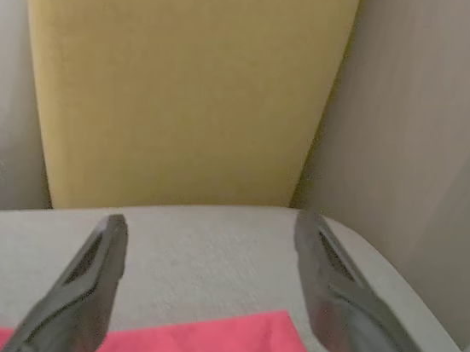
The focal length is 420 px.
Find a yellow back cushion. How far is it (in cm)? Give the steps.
Pixel: (196, 23)
Edges: (30, 30), (351, 30)
Span in the image = 351 - 30 = 321 px
Real span ≈ 29.8 cm
Distance = focal length · real span / span in the image = 420 · 29.8 / 321 = 39.0 cm
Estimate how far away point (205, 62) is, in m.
0.38
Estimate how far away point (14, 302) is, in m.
0.25
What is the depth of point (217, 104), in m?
0.41
